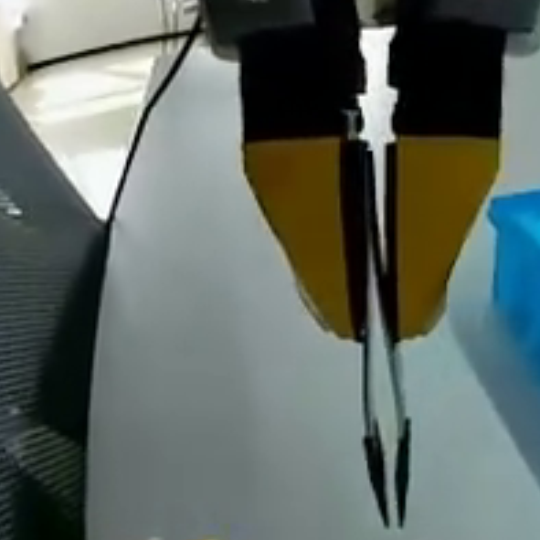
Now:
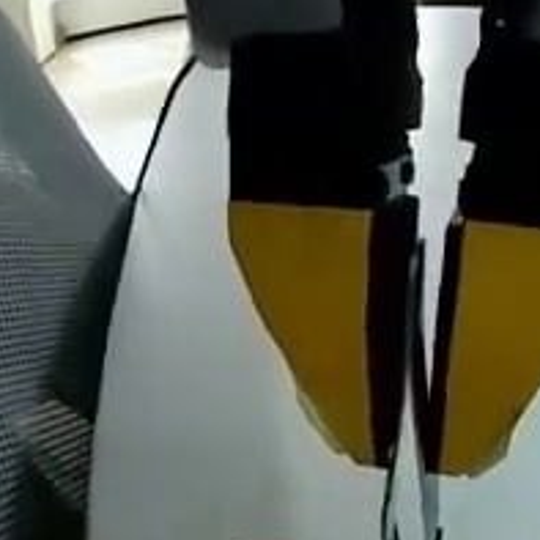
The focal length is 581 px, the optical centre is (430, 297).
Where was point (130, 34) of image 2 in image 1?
[89, 61]
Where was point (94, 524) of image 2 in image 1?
[86, 506]
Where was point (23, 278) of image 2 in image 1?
[12, 299]
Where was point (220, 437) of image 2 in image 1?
[191, 427]
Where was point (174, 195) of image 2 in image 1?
[141, 221]
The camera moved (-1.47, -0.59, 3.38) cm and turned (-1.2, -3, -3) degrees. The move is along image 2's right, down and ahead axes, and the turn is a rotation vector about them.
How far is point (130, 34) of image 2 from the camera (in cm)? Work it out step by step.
Match in image 1: (89, 61)
Lens distortion: too large to triangulate
Depth by eye ≈ 381.2 cm
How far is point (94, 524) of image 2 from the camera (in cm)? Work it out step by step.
Match in image 1: (86, 506)
Lens distortion: too large to triangulate
Depth by eye ≈ 15.8 cm
